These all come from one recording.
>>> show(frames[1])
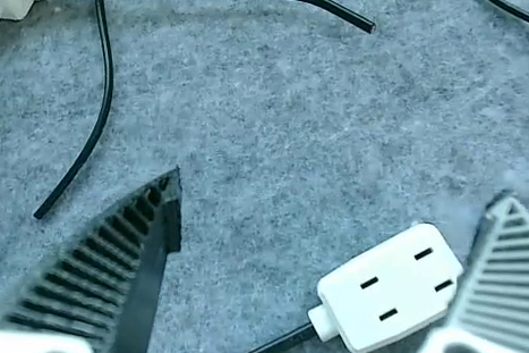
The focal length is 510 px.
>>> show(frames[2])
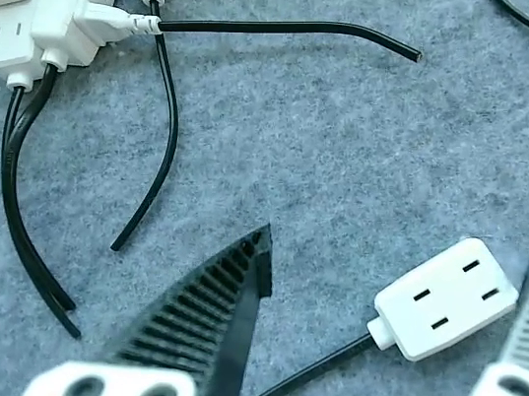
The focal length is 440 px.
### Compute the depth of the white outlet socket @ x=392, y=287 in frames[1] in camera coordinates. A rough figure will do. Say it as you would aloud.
one hundred eighty millimetres

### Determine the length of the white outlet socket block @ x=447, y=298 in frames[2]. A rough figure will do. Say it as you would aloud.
fifty-six millimetres

